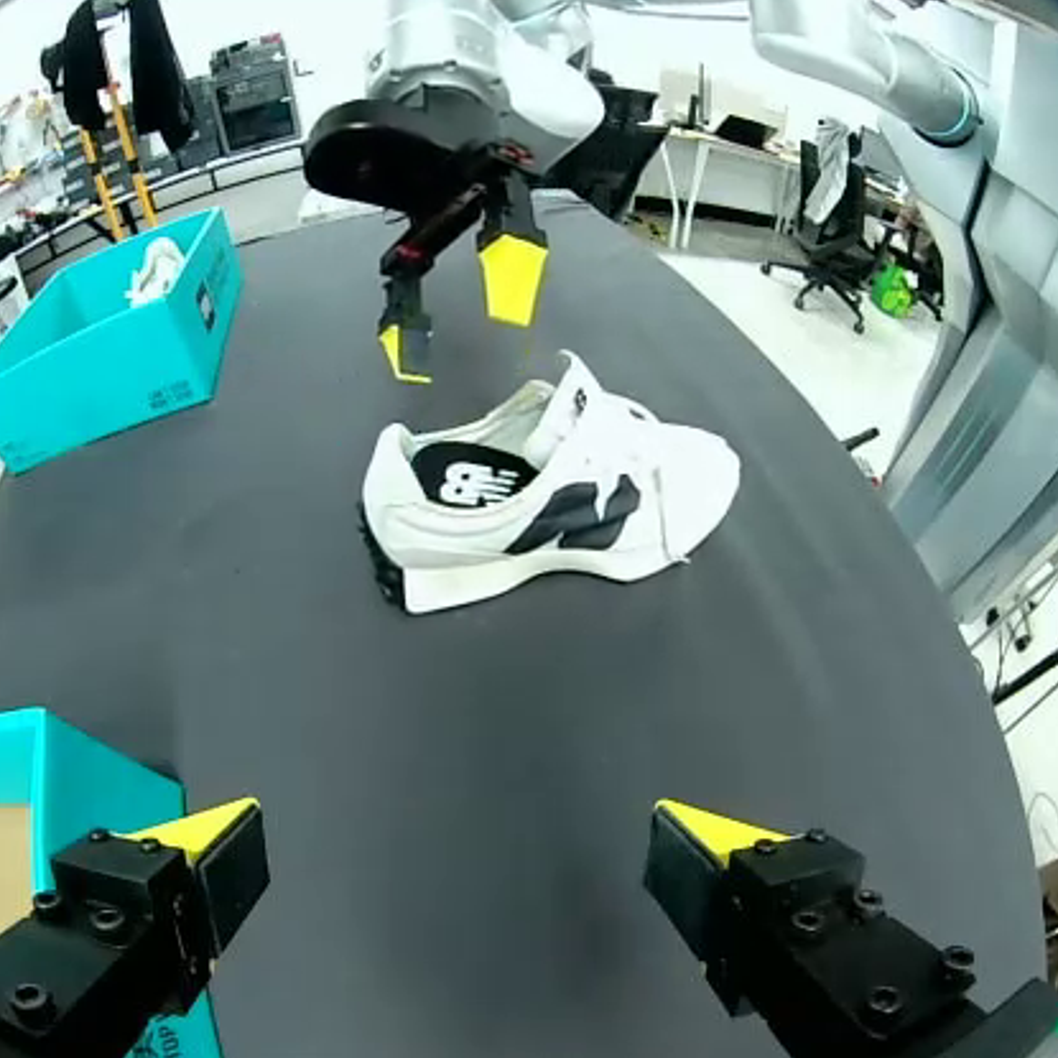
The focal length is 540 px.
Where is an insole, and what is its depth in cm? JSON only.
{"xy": [460, 478], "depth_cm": 33.2}
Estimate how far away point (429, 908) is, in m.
0.270
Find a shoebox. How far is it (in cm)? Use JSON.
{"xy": [87, 365], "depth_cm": 42.1}
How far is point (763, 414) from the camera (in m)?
0.476
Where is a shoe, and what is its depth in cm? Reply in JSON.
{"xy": [569, 480], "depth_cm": 32.0}
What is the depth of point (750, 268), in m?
2.311
